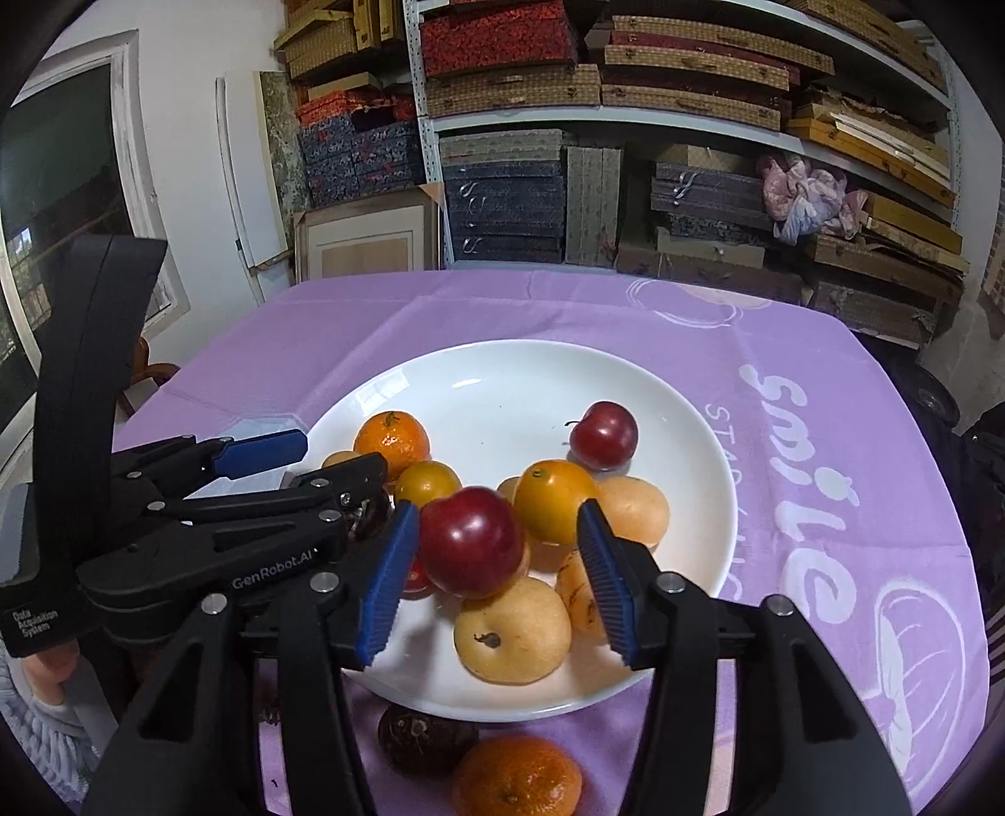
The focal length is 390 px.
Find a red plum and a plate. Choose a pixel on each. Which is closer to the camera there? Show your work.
Red plum: pixel (472, 543), depth: about 12.3 cm
Plate: pixel (503, 349), depth: about 29.3 cm
Compare the depths: 12.3 < 29.3
Closer to the camera: red plum
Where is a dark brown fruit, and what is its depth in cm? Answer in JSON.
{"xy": [424, 738], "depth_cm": 10.8}
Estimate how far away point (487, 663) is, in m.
0.121
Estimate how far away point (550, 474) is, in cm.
15.6
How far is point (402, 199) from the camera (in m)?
1.091
